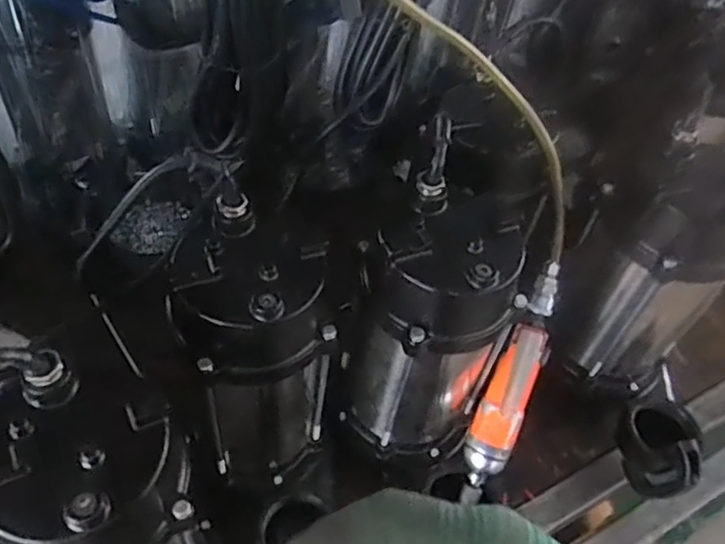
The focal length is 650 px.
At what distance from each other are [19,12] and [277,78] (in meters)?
0.335

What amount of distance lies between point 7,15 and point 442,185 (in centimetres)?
50.6

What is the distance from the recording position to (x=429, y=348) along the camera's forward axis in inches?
19.81

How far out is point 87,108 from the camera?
0.812 meters

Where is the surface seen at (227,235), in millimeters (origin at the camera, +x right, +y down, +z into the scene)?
(-100, -27, 481)

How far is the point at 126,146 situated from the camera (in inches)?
36.27

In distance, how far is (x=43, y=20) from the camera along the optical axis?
69.5 centimetres

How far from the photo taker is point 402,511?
10.71 inches

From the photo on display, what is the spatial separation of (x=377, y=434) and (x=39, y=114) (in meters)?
0.534

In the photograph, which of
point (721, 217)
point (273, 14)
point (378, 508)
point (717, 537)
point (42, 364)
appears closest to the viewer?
point (378, 508)

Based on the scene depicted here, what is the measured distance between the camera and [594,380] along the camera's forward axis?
2.328 feet

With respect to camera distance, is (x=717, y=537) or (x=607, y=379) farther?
(x=717, y=537)

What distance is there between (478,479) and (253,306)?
0.314m

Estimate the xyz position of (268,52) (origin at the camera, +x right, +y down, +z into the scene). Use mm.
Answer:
(-72, -168, 495)

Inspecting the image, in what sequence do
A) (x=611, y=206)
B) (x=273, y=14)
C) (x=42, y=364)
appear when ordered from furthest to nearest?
(x=611, y=206) > (x=273, y=14) > (x=42, y=364)

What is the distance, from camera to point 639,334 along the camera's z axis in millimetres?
675

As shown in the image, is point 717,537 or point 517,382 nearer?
point 517,382

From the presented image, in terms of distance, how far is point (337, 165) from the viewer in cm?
107.8

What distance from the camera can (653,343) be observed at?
2.317ft

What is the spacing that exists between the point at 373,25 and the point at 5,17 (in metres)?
0.416

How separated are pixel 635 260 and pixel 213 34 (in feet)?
1.344

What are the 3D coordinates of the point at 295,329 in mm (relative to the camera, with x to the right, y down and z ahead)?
(-49, 42, 474)

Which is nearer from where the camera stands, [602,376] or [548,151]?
[548,151]
